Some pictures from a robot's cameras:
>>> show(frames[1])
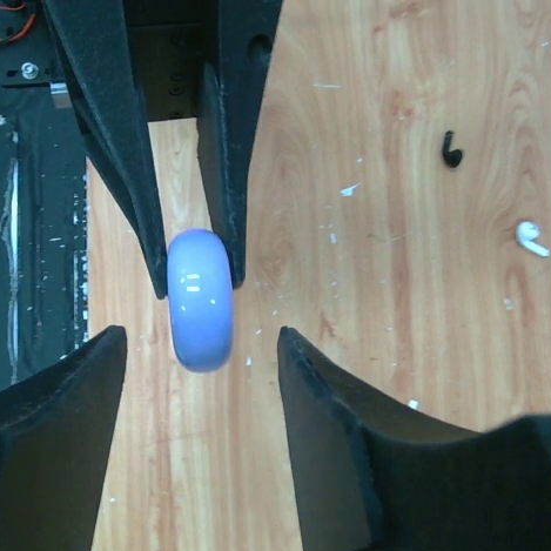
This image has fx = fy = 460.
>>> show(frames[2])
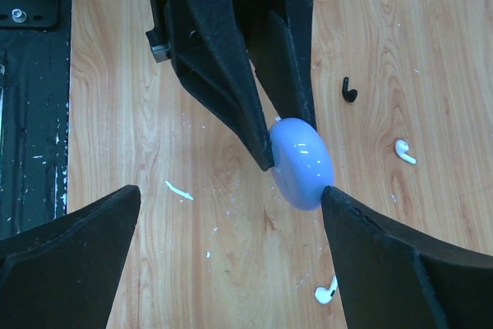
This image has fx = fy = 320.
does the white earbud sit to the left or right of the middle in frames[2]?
right
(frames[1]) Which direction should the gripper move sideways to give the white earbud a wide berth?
left
